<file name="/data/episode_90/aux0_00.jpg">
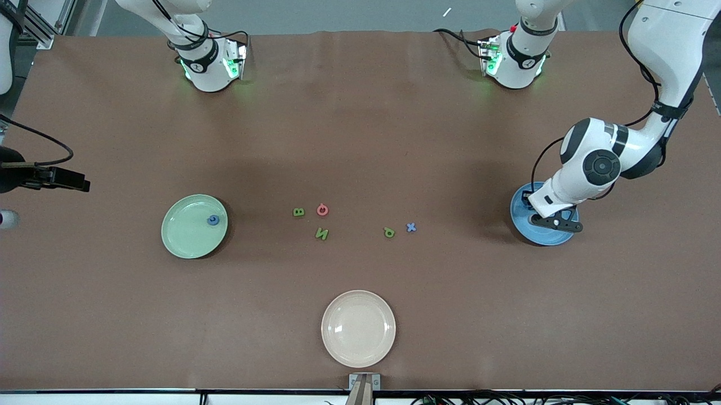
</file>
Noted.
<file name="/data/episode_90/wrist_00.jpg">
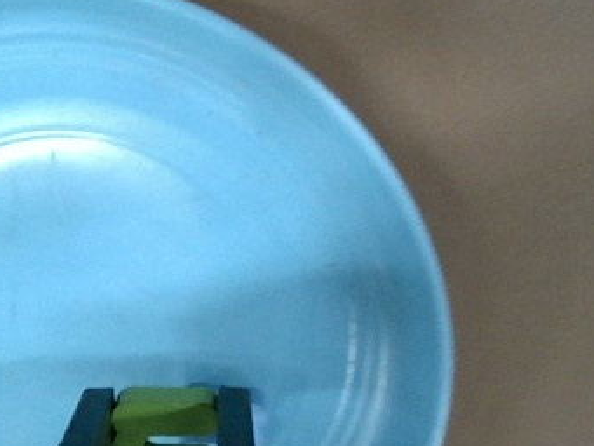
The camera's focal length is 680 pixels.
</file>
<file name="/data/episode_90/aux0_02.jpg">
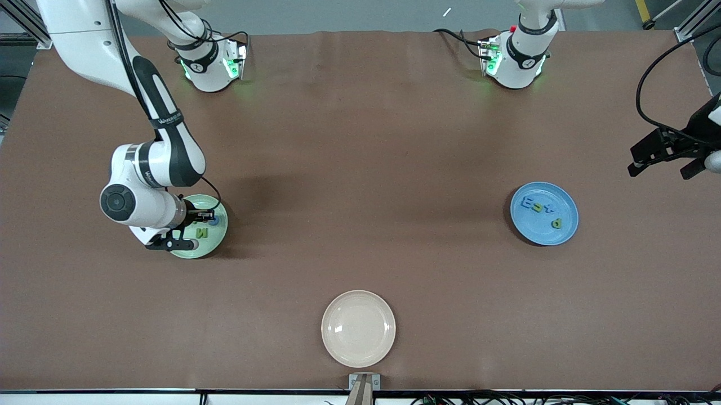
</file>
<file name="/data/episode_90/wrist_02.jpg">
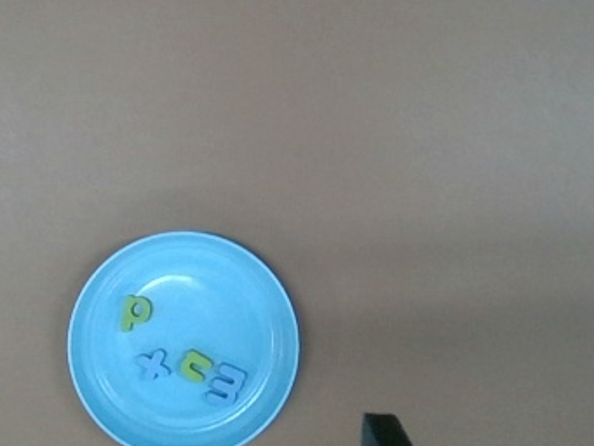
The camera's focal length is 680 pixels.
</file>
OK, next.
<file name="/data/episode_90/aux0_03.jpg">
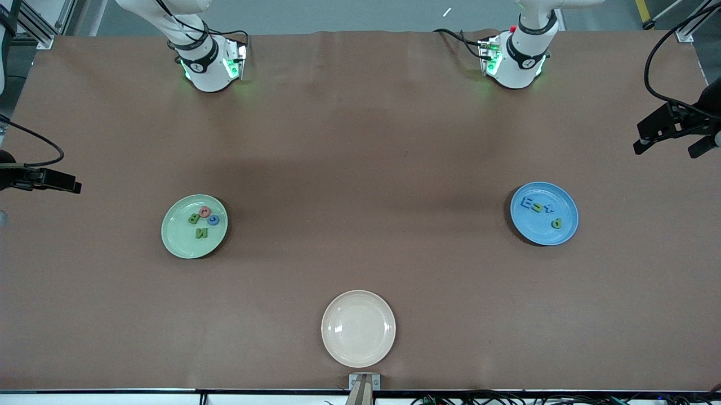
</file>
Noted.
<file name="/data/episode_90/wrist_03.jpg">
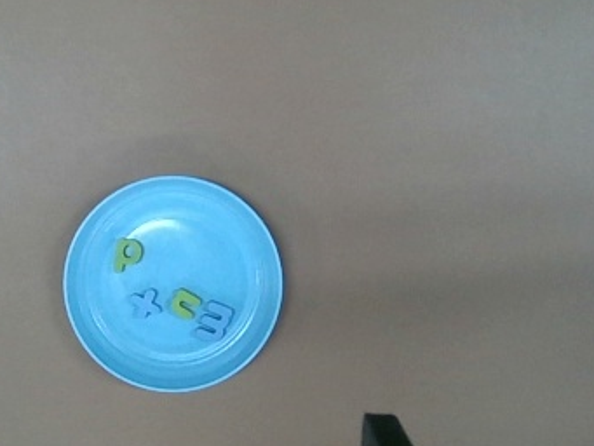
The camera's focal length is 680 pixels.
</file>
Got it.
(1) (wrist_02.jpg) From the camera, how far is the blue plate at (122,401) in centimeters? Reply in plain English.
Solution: The camera depth at the blue plate at (122,401) is 58.7 centimetres.
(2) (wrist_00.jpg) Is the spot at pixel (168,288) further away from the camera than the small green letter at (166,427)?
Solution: yep
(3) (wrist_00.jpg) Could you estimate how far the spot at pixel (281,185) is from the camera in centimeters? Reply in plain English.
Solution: From where the picture was taken, the spot at pixel (281,185) is about 17.3 centimetres away.
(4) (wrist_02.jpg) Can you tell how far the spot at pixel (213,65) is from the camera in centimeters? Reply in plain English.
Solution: By my estimate, the spot at pixel (213,65) is 59.8 centimetres from the camera.
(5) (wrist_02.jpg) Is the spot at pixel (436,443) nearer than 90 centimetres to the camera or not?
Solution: yep
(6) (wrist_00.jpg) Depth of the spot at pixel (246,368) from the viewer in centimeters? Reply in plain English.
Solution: The depth of the spot at pixel (246,368) is 19.0 centimetres.
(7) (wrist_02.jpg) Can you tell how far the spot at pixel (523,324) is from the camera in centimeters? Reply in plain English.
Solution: The camera depth at the spot at pixel (523,324) is 64.6 centimetres.
